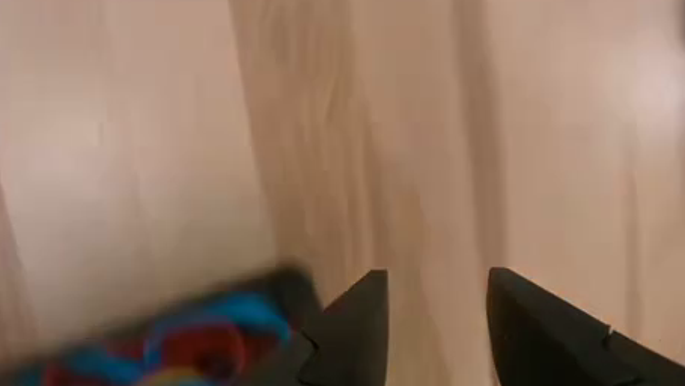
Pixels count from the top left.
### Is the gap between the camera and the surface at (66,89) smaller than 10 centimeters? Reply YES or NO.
NO

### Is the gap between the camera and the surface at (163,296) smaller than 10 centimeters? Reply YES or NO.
NO

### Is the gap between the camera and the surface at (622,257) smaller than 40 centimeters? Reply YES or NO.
YES

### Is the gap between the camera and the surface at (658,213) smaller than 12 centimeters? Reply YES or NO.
NO

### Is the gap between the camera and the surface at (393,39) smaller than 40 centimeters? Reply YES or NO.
YES

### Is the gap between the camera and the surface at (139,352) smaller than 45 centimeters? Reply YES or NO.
YES

